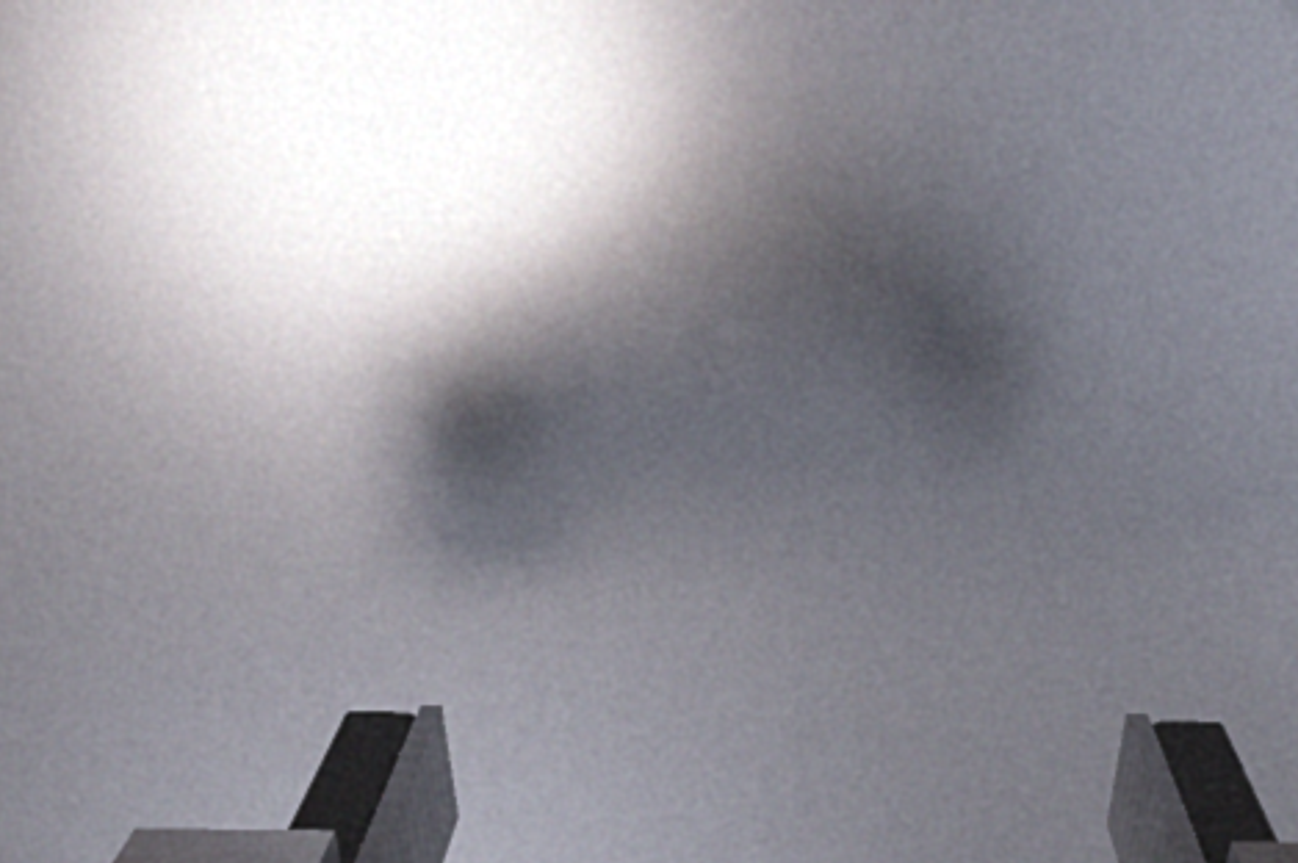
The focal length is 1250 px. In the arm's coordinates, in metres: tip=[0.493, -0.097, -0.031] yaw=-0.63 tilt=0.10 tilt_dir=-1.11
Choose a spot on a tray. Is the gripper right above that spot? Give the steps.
Tray: at (756, 460)
Where the gripper would land: (757, 551)
Gap right in the picture ≈ -0.001 m
Gap up in the picture ≈ 0.014 m
Picture right, in the arm's axes = (cos(yaw), sin(yaw)) = (cos(-0.63), sin(-0.63)) = (0.808, -0.589)
Picture up, in the arm's axes = (-sin(yaw), cos(yaw)) = (0.589, 0.808)
Move = gap right × picture right + gap up × picture up = -0.001 × (0.808, -0.589) + 0.014 × (0.589, 0.808) = (0.007, 0.012) m
Target = tip + move = (0.493, -0.097) + (0.007, 0.012) = (0.500, -0.085) m
Length of the move = √(0.007² + 0.012²) = 0.014 m
Lined up (within 0.02 m)? 0.014 < 0.02, so yes
